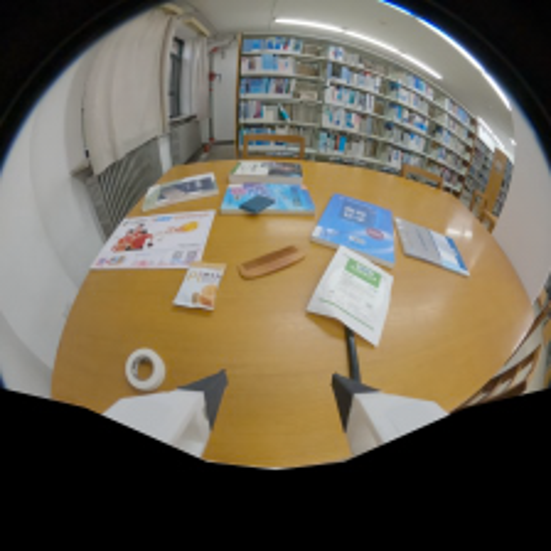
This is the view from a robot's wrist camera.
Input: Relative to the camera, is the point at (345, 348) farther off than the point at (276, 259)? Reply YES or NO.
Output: NO.
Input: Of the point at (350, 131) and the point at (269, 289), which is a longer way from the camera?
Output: The point at (350, 131).
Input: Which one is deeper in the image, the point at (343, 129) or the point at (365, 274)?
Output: The point at (343, 129).
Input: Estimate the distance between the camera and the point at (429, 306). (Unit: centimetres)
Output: Roughly 36.3 centimeters.
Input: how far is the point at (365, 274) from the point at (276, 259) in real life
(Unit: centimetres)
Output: Roughly 18.1 centimeters.
